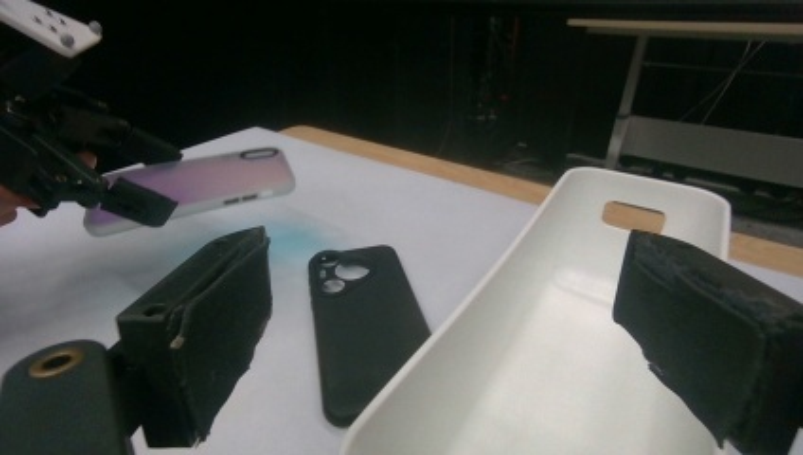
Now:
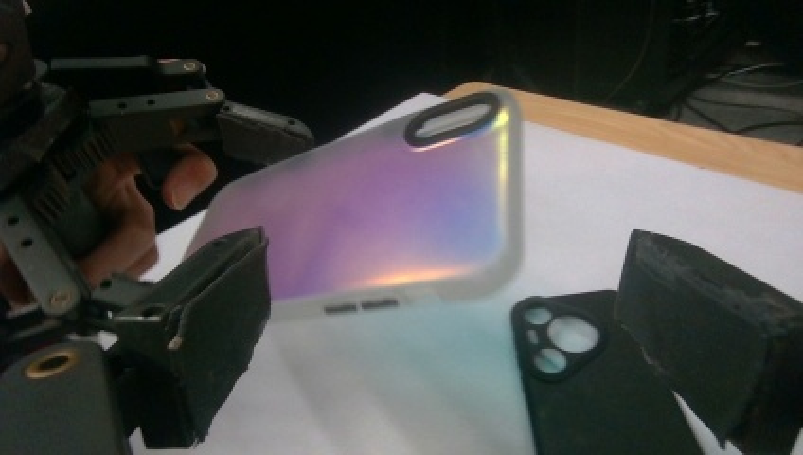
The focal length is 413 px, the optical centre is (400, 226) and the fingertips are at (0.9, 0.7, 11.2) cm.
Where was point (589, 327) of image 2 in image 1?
[363, 266]
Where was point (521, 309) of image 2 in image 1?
[318, 258]
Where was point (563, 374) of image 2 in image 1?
[339, 292]
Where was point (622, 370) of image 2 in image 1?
[380, 287]
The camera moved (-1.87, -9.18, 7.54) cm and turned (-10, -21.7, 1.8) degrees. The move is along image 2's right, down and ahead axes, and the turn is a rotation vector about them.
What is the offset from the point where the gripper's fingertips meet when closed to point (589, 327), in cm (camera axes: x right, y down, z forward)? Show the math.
Same point in image 1: (363, 266)
Lens distortion: small
Without the rotation = (363, 266) rotated by (10, 21.7, -1.8) degrees = (523, 192)
Disparity in y = 192 − 327 = -135 px
Pixels from centre = 192 − 226 = -34 px
Depth = (focal length × move down − pixels from centre × move ahead) / disparity = (413 × (-9.18) − (-34) × 7.54) / (-135) = (-3791.34 − (-256.36)) / (-135) = -3534.98 / (-135) = 26.2 cm
Right of the camera ≈ 12.1 cm
Down from the camera ≈ 6.4 cm
Offset = (right, down, depth) − fingertips = (12.1, 6.4, 26.2) − (0.9, 0.7, 11.2) = (11.2, 5.7, 15.0) cm
Between the fingers? no
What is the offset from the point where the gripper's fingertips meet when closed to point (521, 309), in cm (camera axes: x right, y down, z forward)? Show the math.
Same point in image 1: (318, 258)
Lens distortion: small
Without the rotation = (318, 258) rotated by (10, 21.7, -1.8) degrees = (477, 185)
Disparity in y = 185 − 309 = -124 px
Pixels from centre = 185 − 226 = -41 px
Depth = (focal length × move down − pixels from centre × move ahead) / disparity = (413 × (-9.18) − (-41) × 7.54) / (-124) = (-3791.34 − (-309.14)) / (-124) = -3482.2 / (-124) = 28.1 cm
Right of the camera = (x − centre x) × depth / focal length = (521 − 400) × 28.1 / 413 = 8.2 cm
Down from the camera = (y − centre y) × depth / focal length = (309 − 226) × 28.1 / 413 = 5.6 cm
Offset = (right, down, depth) − fingertips = (8.2, 5.6, 28.1) − (0.9, 0.7, 11.2) = (7.3, 4.9, 16.9) cm
Between the fingers? no
